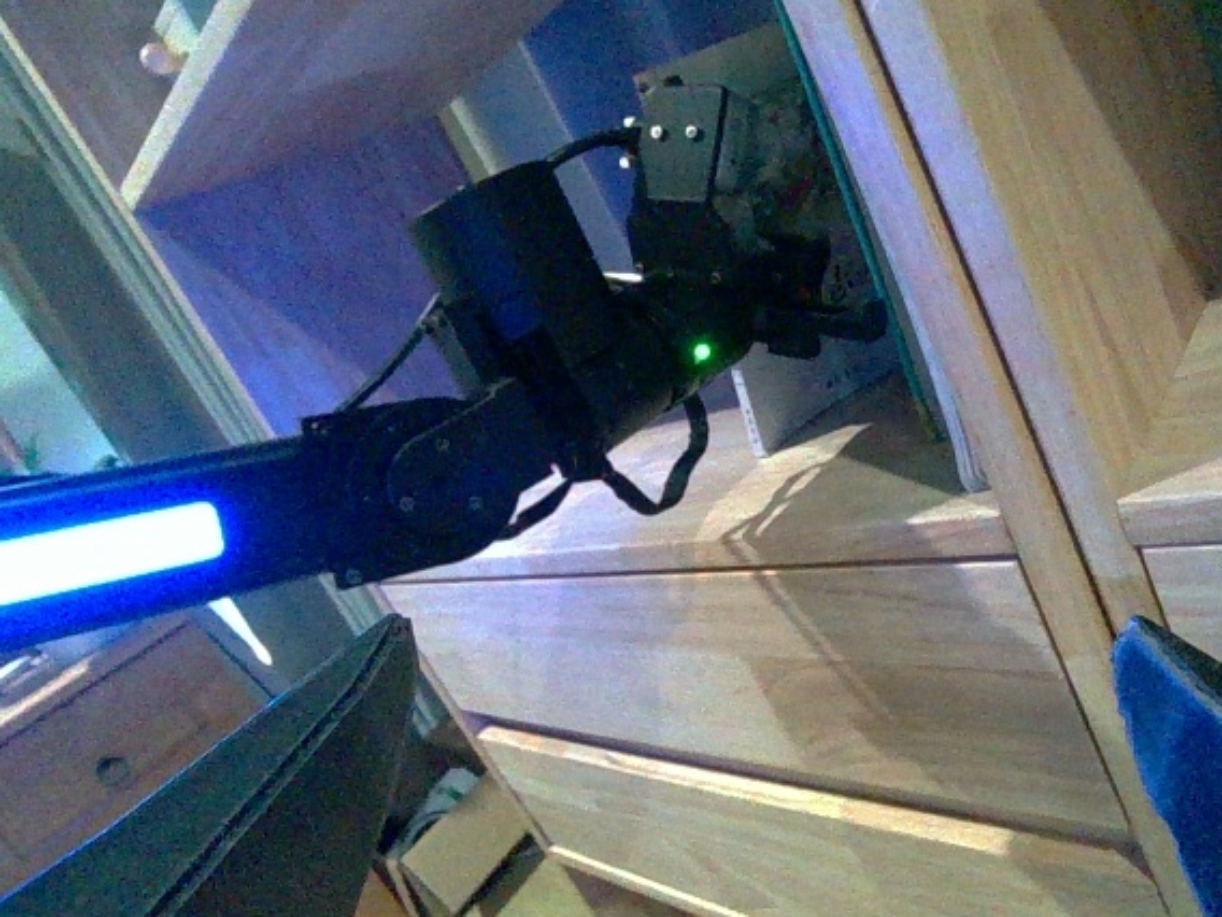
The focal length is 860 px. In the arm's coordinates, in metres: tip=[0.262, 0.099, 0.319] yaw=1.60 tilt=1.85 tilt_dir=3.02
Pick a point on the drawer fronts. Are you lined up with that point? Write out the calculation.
Drawer fronts: at (754, 664)
Where the gripper would land if lowered vertically: below the picture
Error right in the picture: about -0.046 m
Error up in the picture: about 0.311 m
Picture right, in the arm's axes = (cos(yaw), sin(yaw)) = (cos(1.60), sin(1.60)) = (-0.029, 1.000)
Picture up, in the arm's axes = (-sin(yaw), cos(yaw)) = (-1.000, -0.029)
Move = error right * picture right + error up * picture up = -0.046 * (-0.029, 1.000) + 0.311 * (-1.000, -0.029) = (-0.310, -0.055) m
Target = tip + move = (0.262, 0.099) + (-0.310, -0.055) = (-0.048, 0.044) m
Distance to move = sqrt((-0.310)^2 + (-0.055)^2) = 0.315 m
Lined up (within 0.02 m)? 0.315 >= 0.02, so no
